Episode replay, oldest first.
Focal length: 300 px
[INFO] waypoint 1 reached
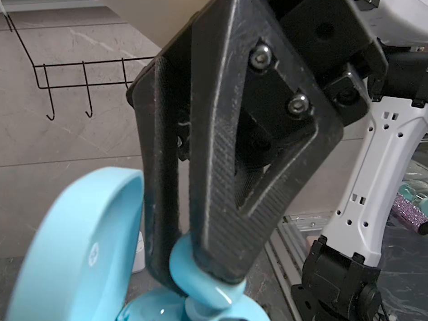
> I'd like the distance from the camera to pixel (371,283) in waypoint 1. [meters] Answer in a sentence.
Along the camera's viewing axis, pixel (371,283) in waypoint 1 is 0.392 m out.
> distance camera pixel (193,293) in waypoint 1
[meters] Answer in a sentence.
Pixel (193,293) in waypoint 1 appears at a camera distance of 0.072 m.
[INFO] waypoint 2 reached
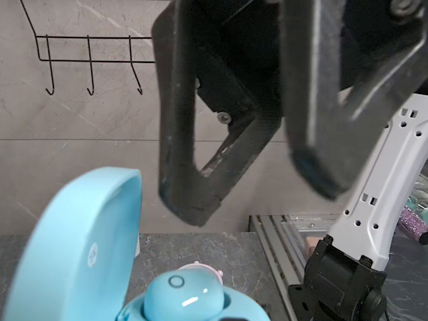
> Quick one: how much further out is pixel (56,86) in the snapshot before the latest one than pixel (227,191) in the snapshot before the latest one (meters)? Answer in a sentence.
Compared with pixel (227,191) in the snapshot before the latest one, pixel (56,86) in the snapshot before the latest one is farther from the lens by 0.519 m.
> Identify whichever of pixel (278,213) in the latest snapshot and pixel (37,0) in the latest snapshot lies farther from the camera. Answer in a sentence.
For pixel (278,213) in the latest snapshot versus pixel (37,0) in the latest snapshot, the deeper object is pixel (278,213) in the latest snapshot.
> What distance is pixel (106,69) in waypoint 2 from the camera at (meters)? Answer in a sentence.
The z-distance from the camera to pixel (106,69) in waypoint 2 is 0.588 m.
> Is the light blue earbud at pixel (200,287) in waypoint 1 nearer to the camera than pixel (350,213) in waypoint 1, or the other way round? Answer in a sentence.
Comparing pixel (350,213) in waypoint 1 and the light blue earbud at pixel (200,287) in waypoint 1, the smaller distance from the camera belongs to the light blue earbud at pixel (200,287) in waypoint 1.
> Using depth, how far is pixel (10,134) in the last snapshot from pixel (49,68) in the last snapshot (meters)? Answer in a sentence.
distance from pixel (10,134) in the last snapshot to pixel (49,68) in the last snapshot is roughly 0.161 m
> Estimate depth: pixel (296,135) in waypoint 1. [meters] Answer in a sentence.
Pixel (296,135) in waypoint 1 is at a depth of 0.112 m.
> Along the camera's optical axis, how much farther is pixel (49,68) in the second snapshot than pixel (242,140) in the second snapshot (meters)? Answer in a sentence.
The additional distance from the camera to pixel (49,68) in the second snapshot, beyond pixel (242,140) in the second snapshot, is 0.454 m.
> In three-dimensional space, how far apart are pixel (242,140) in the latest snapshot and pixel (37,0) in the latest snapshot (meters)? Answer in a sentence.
In the real scene, pixel (242,140) in the latest snapshot and pixel (37,0) in the latest snapshot are separated by 0.593 m, point to point.
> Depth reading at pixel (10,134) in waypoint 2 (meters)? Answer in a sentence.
The distance from the camera to pixel (10,134) in waypoint 2 comes out to 0.610 m.
